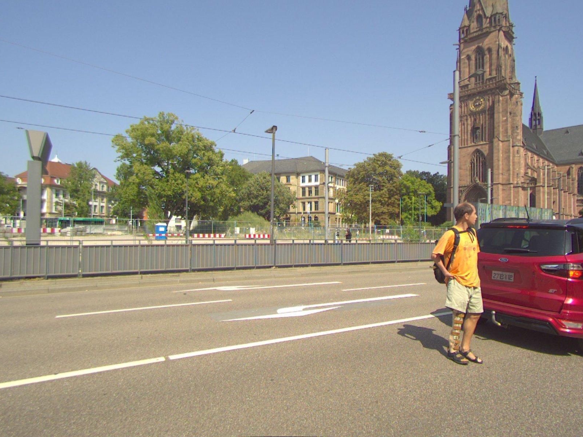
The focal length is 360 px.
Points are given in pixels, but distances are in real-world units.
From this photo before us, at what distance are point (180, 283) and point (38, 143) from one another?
16.1 feet

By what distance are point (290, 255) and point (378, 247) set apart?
4.17m

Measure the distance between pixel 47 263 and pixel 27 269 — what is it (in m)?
0.43

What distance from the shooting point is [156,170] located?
2450 inches

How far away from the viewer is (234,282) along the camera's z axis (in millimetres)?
9589

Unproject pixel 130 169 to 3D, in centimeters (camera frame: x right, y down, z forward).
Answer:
(-2750, -799, 6099)

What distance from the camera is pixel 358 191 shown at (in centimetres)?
8018

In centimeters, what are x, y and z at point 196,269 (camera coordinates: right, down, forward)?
(-281, 147, 1061)

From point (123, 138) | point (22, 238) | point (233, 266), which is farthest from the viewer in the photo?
point (123, 138)

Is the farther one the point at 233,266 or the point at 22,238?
the point at 233,266

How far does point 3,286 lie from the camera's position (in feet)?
26.3

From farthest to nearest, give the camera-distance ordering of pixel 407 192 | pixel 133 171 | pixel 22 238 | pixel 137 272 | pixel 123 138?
pixel 407 192, pixel 133 171, pixel 123 138, pixel 137 272, pixel 22 238

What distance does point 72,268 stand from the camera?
29.7 ft

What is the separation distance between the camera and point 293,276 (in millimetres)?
10980

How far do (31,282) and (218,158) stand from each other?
63.3 metres

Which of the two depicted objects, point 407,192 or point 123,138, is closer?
point 123,138

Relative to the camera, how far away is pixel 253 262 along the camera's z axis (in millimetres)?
11627

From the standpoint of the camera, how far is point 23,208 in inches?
338

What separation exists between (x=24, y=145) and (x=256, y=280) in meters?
6.61

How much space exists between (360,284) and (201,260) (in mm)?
4737

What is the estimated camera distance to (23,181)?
28.4ft

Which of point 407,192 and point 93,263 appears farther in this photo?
point 407,192

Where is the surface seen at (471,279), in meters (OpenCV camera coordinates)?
(2.01, 0.66, 4.04)
